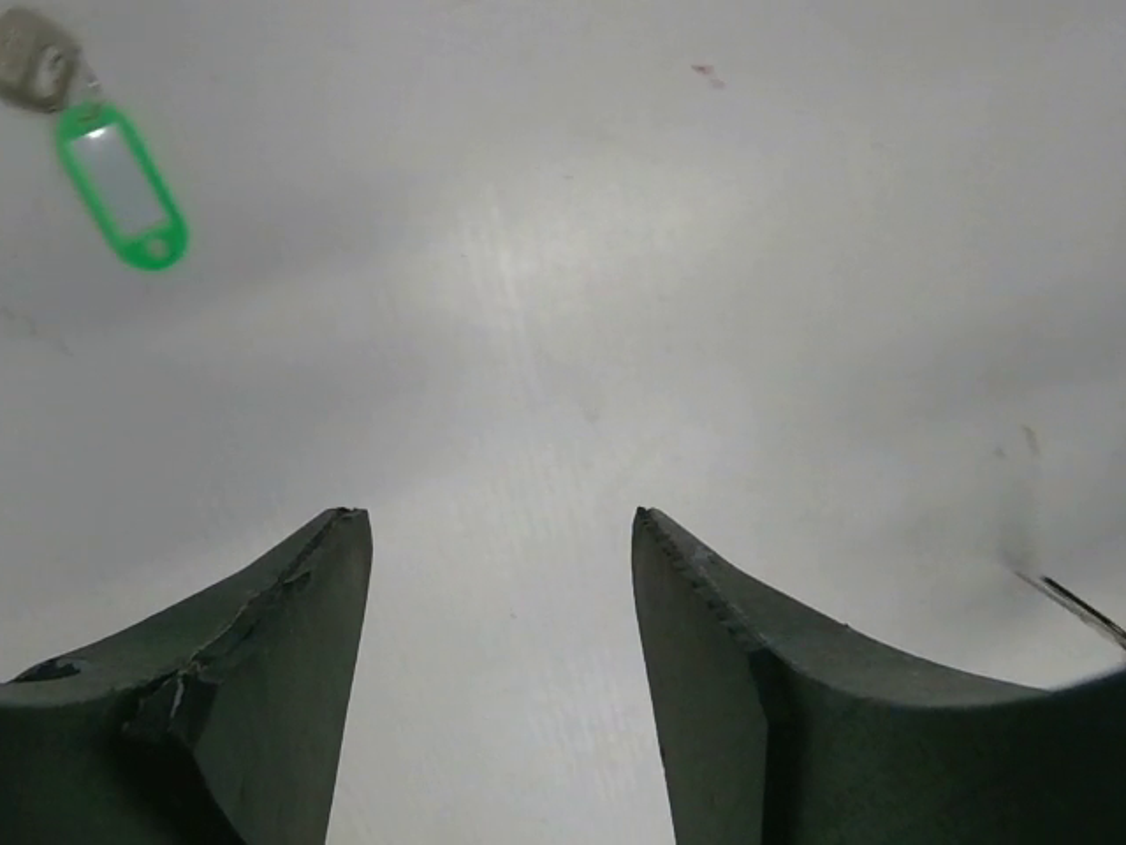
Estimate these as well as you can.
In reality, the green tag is 23 millimeters wide.
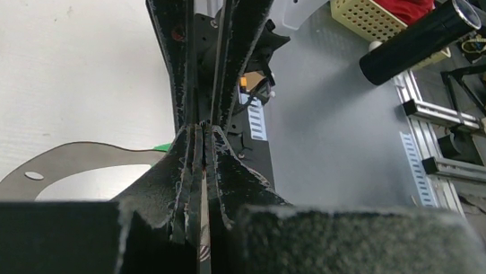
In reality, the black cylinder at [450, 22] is 66 millimeters wide.
